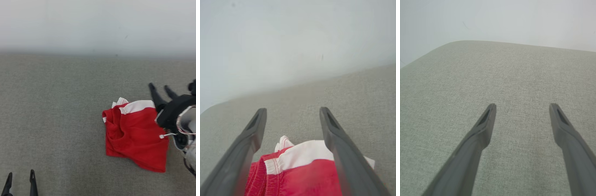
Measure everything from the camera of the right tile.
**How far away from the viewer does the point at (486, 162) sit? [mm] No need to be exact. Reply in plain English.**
169 millimeters or so.

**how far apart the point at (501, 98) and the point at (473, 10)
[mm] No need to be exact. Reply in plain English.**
About 554 millimeters, straight-line.

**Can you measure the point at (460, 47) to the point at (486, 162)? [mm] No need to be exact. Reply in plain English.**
About 399 millimeters.

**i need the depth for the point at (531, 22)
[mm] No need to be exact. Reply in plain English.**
Around 575 millimeters.

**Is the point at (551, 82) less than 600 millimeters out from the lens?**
yes

